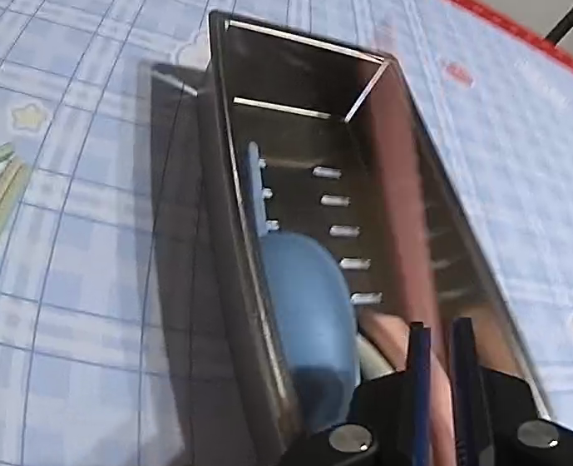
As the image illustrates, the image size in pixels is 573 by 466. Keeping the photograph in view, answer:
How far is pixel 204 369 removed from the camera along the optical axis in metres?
0.158

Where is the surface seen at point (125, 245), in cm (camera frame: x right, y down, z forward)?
(-5.6, 0.5, 17.2)

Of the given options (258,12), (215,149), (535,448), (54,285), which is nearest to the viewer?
(535,448)

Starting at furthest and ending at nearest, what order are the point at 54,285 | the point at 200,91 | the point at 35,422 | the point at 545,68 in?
the point at 545,68 > the point at 200,91 > the point at 54,285 > the point at 35,422

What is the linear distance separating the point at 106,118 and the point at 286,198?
8.3 cm

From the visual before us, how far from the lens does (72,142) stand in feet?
0.607

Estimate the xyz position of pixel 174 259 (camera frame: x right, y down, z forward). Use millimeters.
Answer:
(-40, 9, 177)

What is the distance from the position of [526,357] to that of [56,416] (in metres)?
0.151

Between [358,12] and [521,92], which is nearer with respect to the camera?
[358,12]

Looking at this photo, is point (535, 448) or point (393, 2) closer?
point (535, 448)

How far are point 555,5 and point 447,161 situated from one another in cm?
126.9

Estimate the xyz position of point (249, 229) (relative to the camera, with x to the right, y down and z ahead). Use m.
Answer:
(-0.010, -0.001, 0.144)

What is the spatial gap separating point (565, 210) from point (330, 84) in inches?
7.31

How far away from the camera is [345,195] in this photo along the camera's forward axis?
22.8 cm

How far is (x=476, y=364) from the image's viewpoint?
0.313ft

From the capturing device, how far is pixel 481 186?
0.277 meters

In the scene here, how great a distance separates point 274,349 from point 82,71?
15.4cm

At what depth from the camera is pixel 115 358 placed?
0.149 m

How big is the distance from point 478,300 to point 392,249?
52 mm

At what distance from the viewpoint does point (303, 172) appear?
22.6 cm

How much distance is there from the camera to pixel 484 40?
0.421 meters

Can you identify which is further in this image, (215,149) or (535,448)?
(215,149)

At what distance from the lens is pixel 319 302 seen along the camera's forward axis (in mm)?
156
